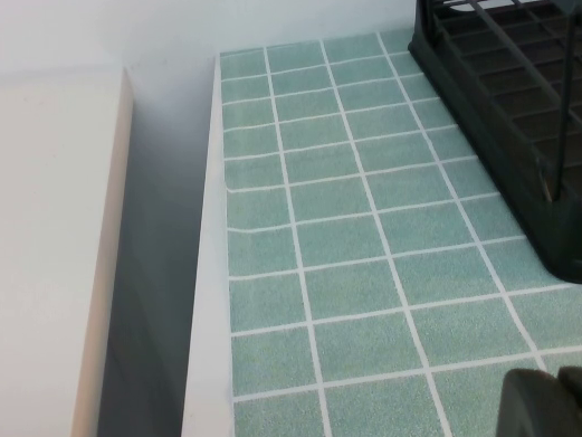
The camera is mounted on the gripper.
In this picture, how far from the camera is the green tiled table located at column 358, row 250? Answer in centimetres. I'd say 37.8 cm.
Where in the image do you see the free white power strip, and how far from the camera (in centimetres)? I don't see the free white power strip anywhere in the frame.
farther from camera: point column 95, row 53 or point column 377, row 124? point column 95, row 53
